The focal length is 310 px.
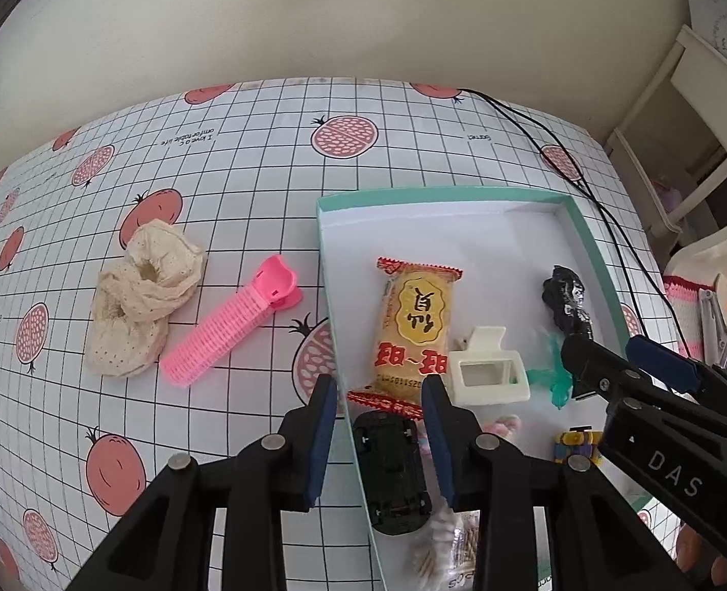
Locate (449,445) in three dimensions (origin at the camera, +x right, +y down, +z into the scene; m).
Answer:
(0.023, 0.041, 0.076)

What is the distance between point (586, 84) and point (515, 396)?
0.510 meters

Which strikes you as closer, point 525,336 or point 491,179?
point 525,336

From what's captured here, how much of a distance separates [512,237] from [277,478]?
0.252 m

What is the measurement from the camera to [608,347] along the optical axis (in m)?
0.210

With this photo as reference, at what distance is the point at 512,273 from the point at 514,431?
12.7 cm

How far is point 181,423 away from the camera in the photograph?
0.571ft

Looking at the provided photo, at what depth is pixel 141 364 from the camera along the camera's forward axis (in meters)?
0.168

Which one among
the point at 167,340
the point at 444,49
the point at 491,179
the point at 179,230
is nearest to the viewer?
the point at 167,340

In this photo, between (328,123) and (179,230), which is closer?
(179,230)

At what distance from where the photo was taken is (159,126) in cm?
28.4

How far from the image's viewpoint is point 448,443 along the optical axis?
0.078m

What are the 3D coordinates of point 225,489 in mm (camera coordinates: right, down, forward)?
(-37, 51, 66)

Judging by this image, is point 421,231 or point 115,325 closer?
point 115,325

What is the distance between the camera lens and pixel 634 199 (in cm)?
35.2

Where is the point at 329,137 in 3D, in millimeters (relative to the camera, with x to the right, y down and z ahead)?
(-35, -155, 279)

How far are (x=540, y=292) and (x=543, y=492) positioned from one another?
20.1 centimetres

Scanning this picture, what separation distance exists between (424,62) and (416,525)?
510mm

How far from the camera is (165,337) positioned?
0.617 ft

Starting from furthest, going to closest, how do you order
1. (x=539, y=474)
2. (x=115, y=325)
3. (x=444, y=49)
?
(x=444, y=49)
(x=115, y=325)
(x=539, y=474)

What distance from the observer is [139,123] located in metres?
0.288

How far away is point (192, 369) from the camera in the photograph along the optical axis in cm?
16.9

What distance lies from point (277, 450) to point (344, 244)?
173 millimetres
